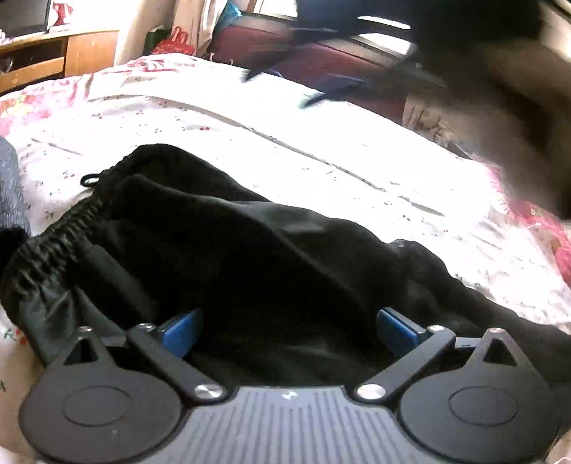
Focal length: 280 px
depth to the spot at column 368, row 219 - 13 in
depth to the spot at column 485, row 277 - 12 in
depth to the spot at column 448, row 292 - 8 in
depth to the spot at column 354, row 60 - 70 in
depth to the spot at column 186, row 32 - 66 in
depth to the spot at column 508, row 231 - 21 in
